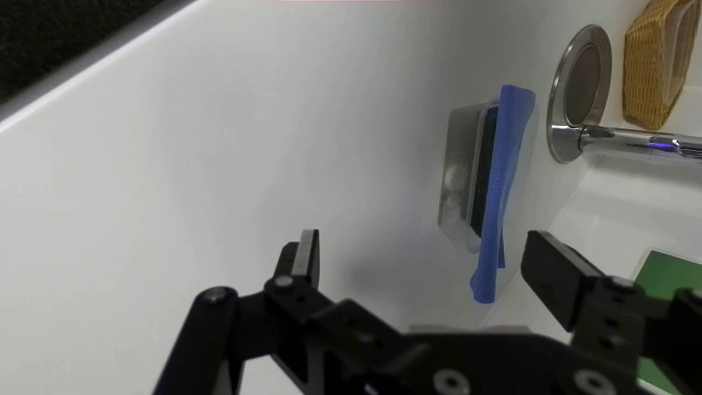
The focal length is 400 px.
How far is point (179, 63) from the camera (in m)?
0.250
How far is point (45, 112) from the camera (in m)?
0.214
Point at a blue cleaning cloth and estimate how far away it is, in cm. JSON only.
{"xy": [517, 97], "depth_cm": 36.9}
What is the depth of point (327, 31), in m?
0.312
